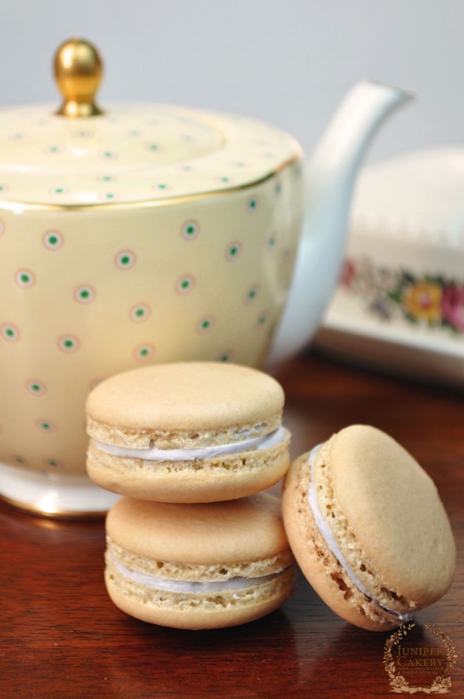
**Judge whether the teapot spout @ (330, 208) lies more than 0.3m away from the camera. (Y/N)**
Y.

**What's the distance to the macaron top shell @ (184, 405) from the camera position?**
Approx. 28.5cm.

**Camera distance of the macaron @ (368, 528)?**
Approx. 27.5cm.

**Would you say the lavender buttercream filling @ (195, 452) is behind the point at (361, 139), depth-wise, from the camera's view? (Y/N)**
N.

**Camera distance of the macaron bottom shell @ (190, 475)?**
Approx. 28.3cm.

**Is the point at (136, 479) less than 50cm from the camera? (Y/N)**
Y.

